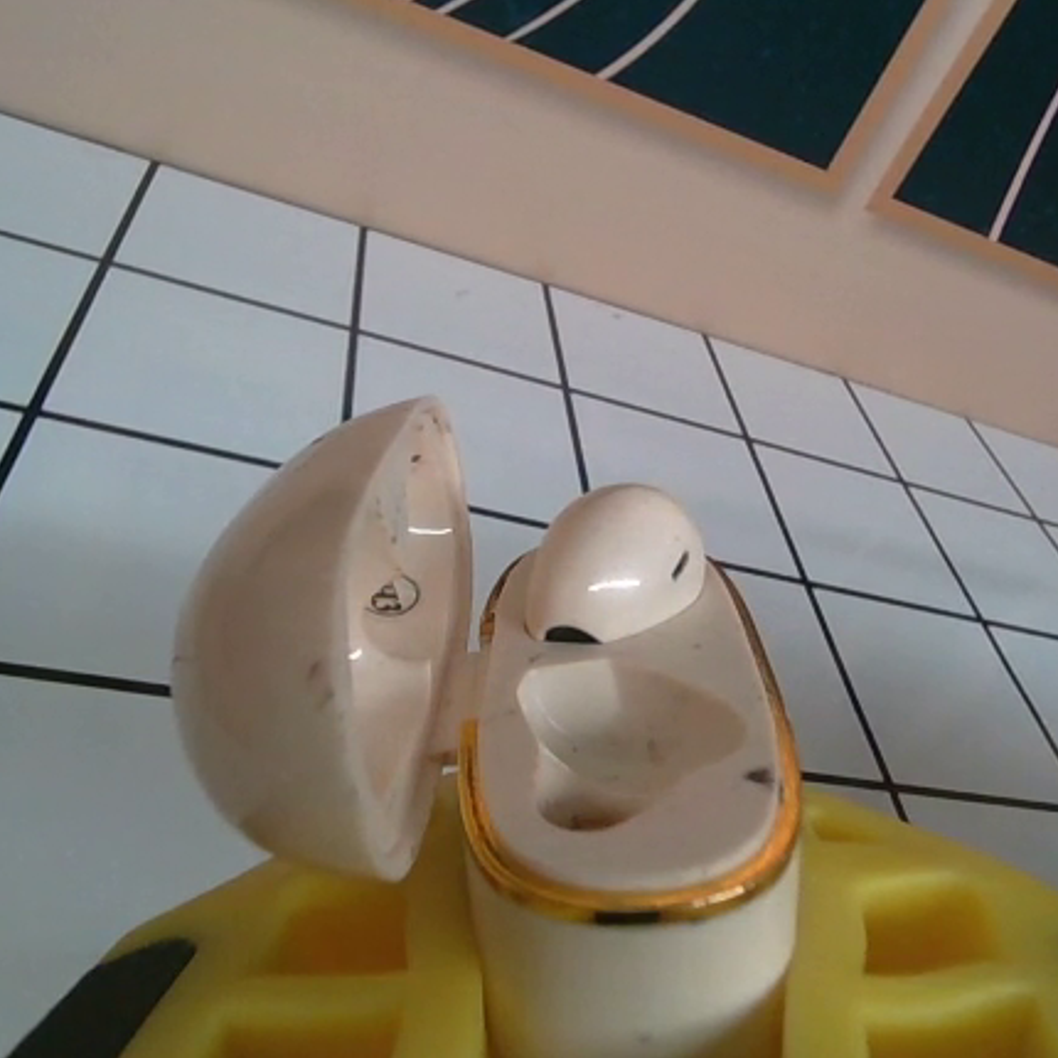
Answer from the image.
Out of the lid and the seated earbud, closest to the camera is the lid.
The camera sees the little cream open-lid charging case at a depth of seven centimetres.
